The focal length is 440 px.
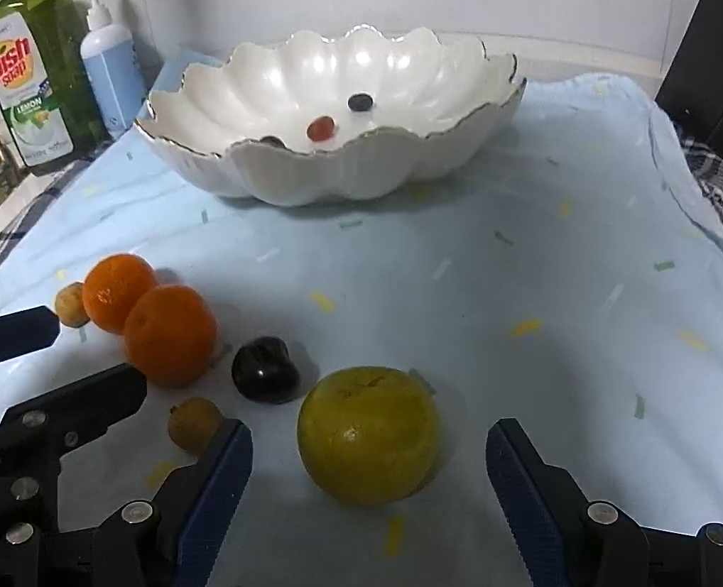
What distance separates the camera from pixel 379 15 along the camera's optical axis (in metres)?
0.390

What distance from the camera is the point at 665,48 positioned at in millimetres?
360

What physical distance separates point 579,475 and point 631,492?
0.023 metres

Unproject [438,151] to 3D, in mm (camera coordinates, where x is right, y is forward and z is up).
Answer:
(41, 223, 76)

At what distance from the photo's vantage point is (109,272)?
20.2 centimetres

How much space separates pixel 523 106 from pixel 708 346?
0.283 metres

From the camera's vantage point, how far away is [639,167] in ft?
0.978

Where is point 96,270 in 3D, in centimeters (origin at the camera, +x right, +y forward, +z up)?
(-14.3, 20.6, 1.4)

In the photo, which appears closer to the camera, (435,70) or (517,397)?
(517,397)

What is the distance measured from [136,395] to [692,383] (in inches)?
9.21

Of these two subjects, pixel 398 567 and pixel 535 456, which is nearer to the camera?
pixel 535 456

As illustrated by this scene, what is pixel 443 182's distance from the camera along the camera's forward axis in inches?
11.20

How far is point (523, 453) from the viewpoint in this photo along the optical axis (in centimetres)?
9.6

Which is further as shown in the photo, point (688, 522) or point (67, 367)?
point (67, 367)

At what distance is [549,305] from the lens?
0.202m

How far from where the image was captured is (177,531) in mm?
69

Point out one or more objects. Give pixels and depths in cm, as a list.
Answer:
- yellow-green apple (363, 421): 12.6 cm

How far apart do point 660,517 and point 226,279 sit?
23.8 cm
